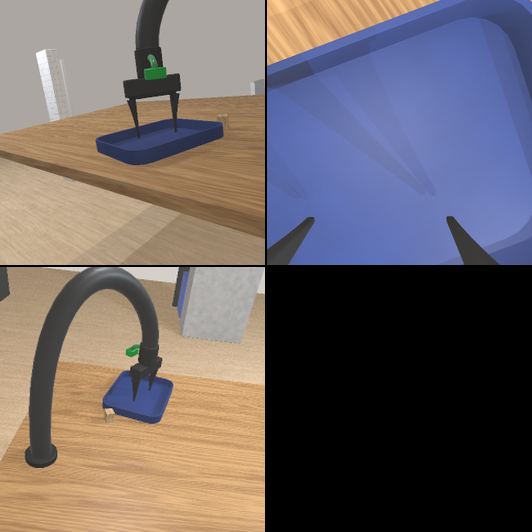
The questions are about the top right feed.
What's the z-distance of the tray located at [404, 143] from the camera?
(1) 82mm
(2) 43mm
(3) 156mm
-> 3
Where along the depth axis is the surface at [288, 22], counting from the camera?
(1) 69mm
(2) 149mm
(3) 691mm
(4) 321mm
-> 2
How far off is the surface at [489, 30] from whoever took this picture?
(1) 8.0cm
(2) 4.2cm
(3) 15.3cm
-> 3
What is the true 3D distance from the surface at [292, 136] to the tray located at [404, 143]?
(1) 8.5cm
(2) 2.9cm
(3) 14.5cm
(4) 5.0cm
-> 1
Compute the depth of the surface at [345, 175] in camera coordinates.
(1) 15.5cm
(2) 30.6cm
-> 1
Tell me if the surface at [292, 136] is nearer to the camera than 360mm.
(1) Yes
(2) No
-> 1
